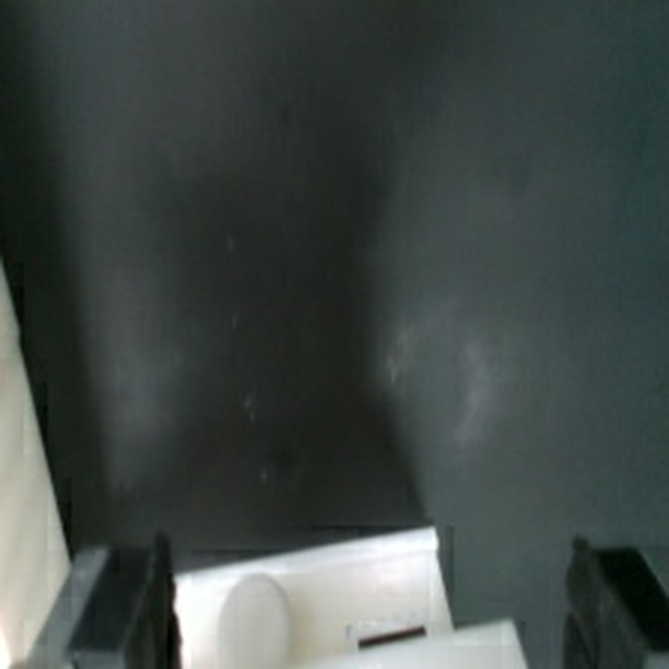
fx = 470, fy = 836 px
Q: Which is closer: the surface at [222, 144], the surface at [377, 494]?
A: The surface at [222, 144]
Q: Between the surface at [204, 106] and the surface at [213, 521], which is nearer the lens?
A: The surface at [204, 106]
Q: Would you say the surface at [291, 219] or the surface at [616, 324] is farther from the camera?
A: The surface at [616, 324]
Q: Tell me how far into the scene the surface at [589, 111] sits, measured from the camera.
A: 12.3 cm
